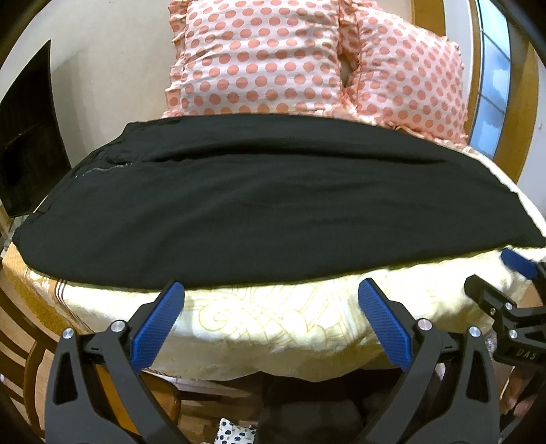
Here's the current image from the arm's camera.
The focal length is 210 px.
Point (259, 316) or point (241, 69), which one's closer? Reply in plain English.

Looks like point (259, 316).

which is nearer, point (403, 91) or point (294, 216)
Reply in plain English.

Point (294, 216) is closer to the camera.

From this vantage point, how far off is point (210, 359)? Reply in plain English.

Somewhere near 0.110 metres.

